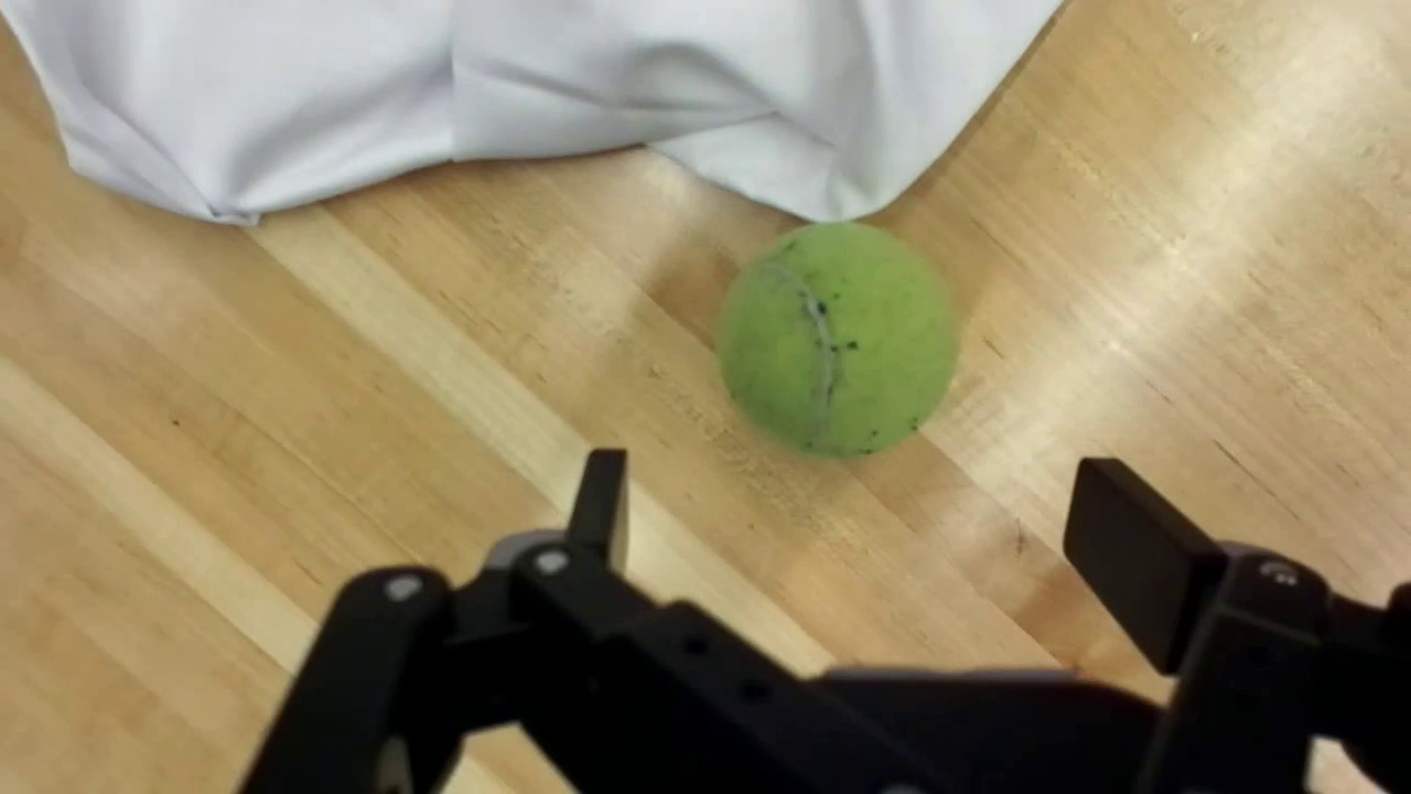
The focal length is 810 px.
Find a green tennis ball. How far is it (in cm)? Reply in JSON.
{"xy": [835, 332], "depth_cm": 19.0}
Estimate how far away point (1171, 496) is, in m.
0.25
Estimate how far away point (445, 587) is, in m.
0.11
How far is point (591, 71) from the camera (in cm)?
21.9
